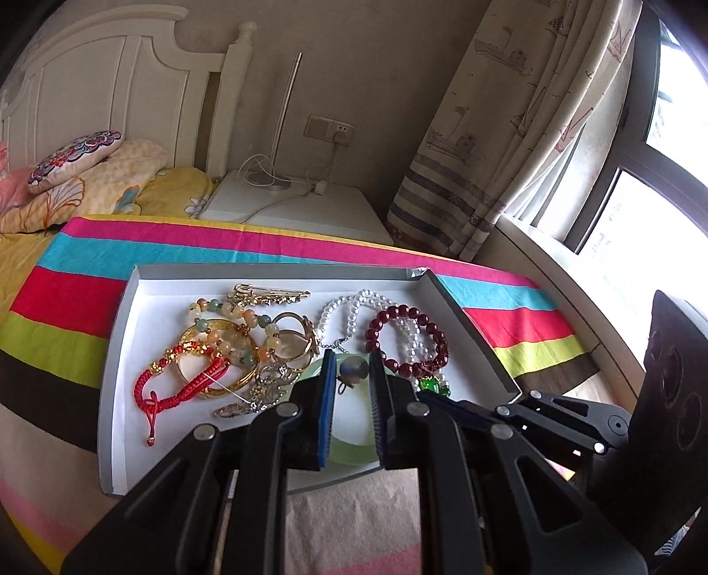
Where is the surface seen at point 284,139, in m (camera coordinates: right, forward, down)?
(-0.247, 0.853, -0.548)

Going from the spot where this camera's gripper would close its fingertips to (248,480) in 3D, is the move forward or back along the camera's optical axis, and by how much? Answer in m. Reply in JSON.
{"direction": "back", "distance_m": 0.080}

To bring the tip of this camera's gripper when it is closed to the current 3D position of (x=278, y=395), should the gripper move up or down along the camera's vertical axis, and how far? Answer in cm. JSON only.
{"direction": "down", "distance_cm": 2.9}

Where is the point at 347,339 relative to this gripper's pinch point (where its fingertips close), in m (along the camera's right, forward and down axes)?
(-0.004, 0.090, 0.005)

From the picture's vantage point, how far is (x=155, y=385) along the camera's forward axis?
0.437ft

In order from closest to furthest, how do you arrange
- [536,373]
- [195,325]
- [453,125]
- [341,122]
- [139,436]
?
[139,436], [195,325], [536,373], [453,125], [341,122]

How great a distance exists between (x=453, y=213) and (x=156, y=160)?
97.8cm

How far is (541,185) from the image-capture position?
581 millimetres

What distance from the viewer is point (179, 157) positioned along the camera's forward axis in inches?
29.60

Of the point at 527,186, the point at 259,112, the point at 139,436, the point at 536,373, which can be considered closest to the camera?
the point at 139,436

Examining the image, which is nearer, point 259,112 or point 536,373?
point 536,373

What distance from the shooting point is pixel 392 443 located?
6.8cm

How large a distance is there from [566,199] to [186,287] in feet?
3.200

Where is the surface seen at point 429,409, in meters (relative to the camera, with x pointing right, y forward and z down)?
(0.025, 0.079, 0.038)

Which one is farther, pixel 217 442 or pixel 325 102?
pixel 325 102

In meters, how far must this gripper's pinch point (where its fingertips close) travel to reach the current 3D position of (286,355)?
0.069

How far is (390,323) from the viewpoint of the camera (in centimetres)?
25.0

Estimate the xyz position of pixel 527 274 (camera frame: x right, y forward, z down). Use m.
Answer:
(0.394, 0.522, -0.038)

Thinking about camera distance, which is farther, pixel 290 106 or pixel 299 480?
pixel 290 106

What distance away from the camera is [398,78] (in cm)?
76.6

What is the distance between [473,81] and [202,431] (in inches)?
36.59

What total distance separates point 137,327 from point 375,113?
3.314 feet

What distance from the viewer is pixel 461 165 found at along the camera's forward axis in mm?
698

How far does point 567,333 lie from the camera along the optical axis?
374 mm

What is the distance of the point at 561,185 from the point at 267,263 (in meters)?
0.848

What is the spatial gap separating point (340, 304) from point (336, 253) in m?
0.098

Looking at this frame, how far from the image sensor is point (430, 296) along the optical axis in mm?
288
